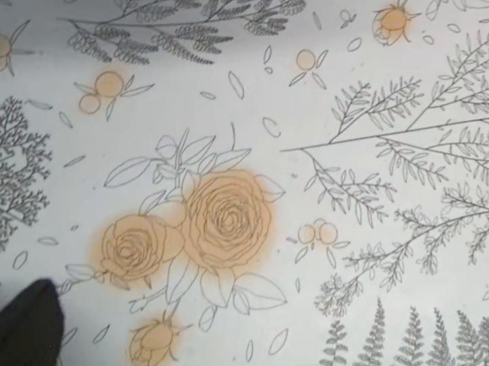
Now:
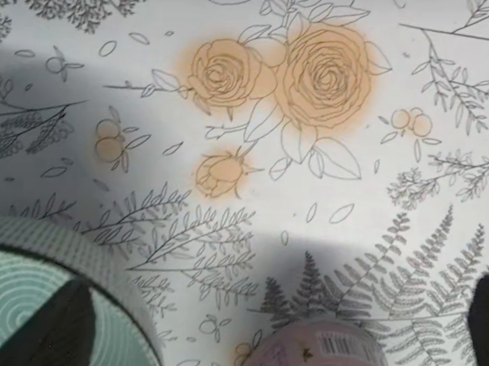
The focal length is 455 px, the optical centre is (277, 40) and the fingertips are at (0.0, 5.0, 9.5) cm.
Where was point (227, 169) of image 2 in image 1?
[158, 336]
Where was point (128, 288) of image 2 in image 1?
out of view
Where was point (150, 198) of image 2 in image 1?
out of view
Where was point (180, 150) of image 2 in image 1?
[108, 333]
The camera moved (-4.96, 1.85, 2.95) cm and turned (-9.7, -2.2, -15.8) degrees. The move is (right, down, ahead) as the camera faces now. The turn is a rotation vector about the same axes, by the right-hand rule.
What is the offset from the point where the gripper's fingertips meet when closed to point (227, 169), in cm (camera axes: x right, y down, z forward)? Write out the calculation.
Same point in image 1: (158, 336)
Lens distortion: small
With the camera's turn undone = (158, 336) rotated by (9.7, 2.2, 15.8) degrees = (126, 199)
Shift in x = 126 − 227 = -101 px
Pixels from centre = 126 − 277 = -151 px
Depth = (focal length × move right − pixels from centre × move ahead) ÷ shift = (455 × (-4.96) − (-151) × 2.95) ÷ (-101) = (-2256.8 − (-445.45)) ÷ (-101) = -1811.35 ÷ (-101) = 17.9 cm
Right of the camera ≈ -2.0 cm
Down from the camera ≈ 4.8 cm
From the fingertips = (right, down, depth) − fingertips = (-2.0, 4.8, 17.9) − (0.0, 5.0, 9.5) = (-2.0, -0.2, 8.4) cm
Would closing now pinch that exact spot? no
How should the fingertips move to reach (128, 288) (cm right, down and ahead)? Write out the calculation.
Same point in image 1: out of view, so can't triangulate
Estimated depth ≈ 15.0 cm
Right of the camera ≈ -4.9 cm
Down from the camera ≈ 7.7 cm
From the fingertips = (right, down, depth) − fingertips = (-4.9, 7.7, 15.0) − (0.0, 5.0, 9.5) = (-4.9, 2.7, 5.5) cm
Would closing now pinch that exact spot? no
